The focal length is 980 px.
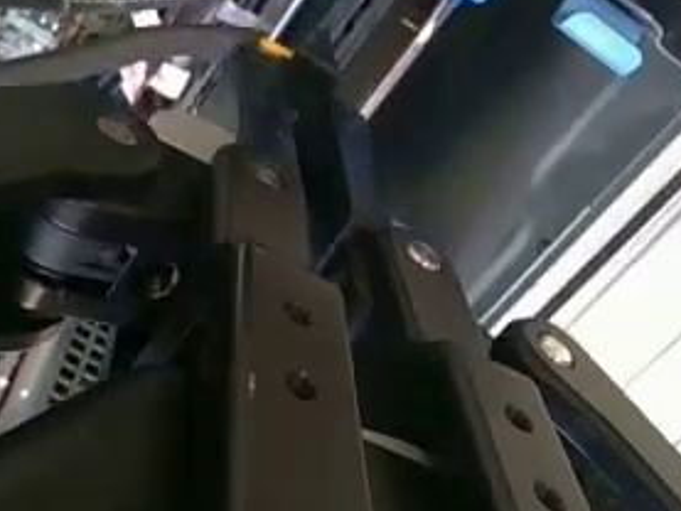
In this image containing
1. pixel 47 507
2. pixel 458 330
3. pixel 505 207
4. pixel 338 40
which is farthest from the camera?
pixel 505 207

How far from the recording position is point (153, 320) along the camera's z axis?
11.1cm

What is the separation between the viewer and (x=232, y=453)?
2.96 inches

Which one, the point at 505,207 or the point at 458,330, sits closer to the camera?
the point at 458,330

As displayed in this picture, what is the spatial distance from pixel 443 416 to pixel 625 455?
0.02 metres

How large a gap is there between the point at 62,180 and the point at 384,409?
0.04 m

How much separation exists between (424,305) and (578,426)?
0.02m

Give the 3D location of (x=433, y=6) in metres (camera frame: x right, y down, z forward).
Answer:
(0.017, -0.046, 0.180)

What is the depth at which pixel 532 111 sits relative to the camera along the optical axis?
0.781 feet

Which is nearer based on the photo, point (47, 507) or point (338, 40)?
point (47, 507)

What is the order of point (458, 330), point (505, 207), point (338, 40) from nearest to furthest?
point (458, 330) → point (338, 40) → point (505, 207)

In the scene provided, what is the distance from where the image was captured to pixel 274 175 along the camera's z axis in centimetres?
12.7

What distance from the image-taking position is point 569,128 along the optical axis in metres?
0.22

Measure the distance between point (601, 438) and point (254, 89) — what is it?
0.231 ft

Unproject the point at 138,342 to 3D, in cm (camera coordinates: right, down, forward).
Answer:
(-2.3, 1.0, 11.2)

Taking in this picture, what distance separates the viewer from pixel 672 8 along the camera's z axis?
17.3 centimetres

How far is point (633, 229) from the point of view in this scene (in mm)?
187

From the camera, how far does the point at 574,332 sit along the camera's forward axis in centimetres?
40.5

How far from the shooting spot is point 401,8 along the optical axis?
0.18m

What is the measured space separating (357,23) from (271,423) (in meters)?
0.12

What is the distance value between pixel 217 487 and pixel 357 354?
0.05 metres

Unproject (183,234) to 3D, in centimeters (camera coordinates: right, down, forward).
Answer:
(-1.8, -0.2, 11.1)
